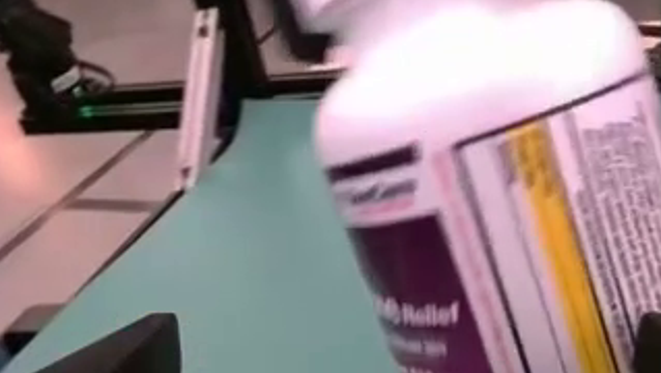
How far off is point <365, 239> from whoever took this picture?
0.121 m.
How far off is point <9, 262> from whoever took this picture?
2.066 m.
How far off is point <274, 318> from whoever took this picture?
0.362 m.
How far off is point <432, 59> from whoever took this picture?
0.109 m.
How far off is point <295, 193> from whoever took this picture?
0.469 m.
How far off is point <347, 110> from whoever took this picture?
0.117 m.
